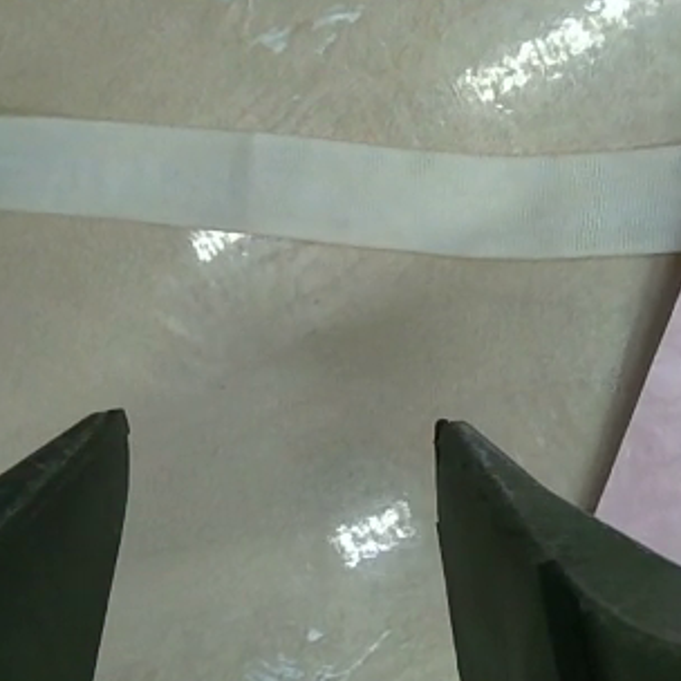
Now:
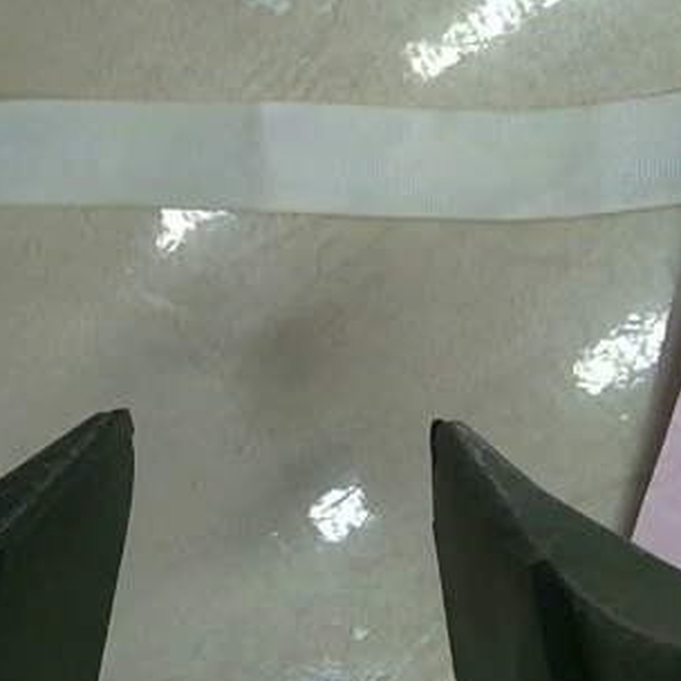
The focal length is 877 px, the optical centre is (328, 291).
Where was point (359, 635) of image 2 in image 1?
[313, 636]
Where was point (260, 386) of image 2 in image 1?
[237, 395]
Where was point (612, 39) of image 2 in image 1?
[583, 95]
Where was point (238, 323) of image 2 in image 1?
[220, 335]
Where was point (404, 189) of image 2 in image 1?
[380, 222]
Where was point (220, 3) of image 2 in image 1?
[224, 40]
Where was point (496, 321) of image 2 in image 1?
[458, 351]
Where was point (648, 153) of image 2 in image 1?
[611, 204]
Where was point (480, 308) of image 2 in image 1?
[444, 338]
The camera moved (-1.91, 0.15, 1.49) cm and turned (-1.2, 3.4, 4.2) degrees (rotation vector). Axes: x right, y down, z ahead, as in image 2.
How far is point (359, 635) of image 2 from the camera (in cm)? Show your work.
In image 1: (313, 636)
Lens distortion: small
Without the rotation = (313, 636) rotated by (1.2, -3.4, -4.2) degrees = (286, 618)
Disparity in x = 286 - 359 = -73 px
Pixels from centre = 286 - 328 = -42 px
Depth = (focal length * move right - pixels from centre * move ahead) / disparity = (877 * (-1.91) - (-42) * 1.49) / (-73) = (-1675.07 - (-62.58)) / (-73) = -1612.49 / (-73) = 22.1 cm
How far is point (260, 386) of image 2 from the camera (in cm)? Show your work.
In image 1: (237, 395)
Lens distortion: small
Without the rotation = (237, 395) rotated by (1.2, -3.4, -4.2) degrees = (192, 385)
Disparity in x = 192 - 260 = -68 px
Pixels from centre = 192 - 328 = -136 px
Depth = (focal length * move right - pixels from centre * move ahead) / disparity = (877 * (-1.91) - (-136) * 1.49) / (-68) = (-1675.07 - (-202.64)) / (-68) = -1472.43 / (-68) = 21.7 cm
